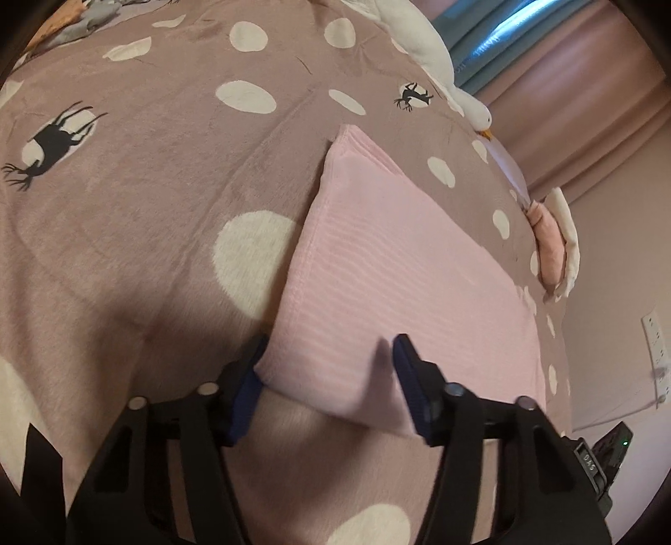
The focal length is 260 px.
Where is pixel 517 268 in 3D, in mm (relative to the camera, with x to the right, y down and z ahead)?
(385, -14, 451)

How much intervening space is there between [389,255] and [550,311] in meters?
0.684

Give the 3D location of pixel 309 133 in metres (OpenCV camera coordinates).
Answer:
(-0.027, -0.140, 0.229)

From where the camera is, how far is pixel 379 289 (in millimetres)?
161

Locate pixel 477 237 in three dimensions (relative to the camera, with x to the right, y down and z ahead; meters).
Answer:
(0.230, -0.061, 0.372)

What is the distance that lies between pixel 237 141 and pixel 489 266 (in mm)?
313

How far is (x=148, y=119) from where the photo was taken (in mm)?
128

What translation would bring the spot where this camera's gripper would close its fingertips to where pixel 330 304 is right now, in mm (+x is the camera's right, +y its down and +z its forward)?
(-3, -19, 7)

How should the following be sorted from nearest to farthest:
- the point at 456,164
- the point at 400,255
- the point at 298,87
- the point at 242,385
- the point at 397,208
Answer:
the point at 242,385 → the point at 400,255 → the point at 397,208 → the point at 298,87 → the point at 456,164

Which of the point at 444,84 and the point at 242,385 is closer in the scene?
the point at 242,385

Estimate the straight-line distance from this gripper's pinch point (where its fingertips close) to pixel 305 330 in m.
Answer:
0.019

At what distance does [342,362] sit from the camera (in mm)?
127

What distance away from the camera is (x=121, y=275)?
8.8 cm

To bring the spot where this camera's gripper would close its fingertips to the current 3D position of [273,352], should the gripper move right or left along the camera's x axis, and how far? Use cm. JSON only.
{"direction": "left", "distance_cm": 2.8}

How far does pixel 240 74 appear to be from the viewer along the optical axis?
0.714 feet

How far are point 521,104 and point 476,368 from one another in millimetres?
1379

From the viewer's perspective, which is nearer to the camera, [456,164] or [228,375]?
[228,375]

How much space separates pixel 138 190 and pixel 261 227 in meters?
0.081

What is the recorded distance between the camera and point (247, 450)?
0.086 meters

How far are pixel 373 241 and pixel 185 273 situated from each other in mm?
119

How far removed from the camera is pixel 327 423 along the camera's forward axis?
112mm

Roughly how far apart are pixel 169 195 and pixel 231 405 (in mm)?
119

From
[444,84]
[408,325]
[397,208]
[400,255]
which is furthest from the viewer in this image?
[444,84]

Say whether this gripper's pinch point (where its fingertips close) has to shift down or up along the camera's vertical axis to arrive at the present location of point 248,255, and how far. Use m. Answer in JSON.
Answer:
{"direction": "up", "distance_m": 0.045}

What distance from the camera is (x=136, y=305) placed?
0.087 meters

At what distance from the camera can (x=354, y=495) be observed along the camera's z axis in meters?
0.096

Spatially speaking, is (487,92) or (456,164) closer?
(456,164)
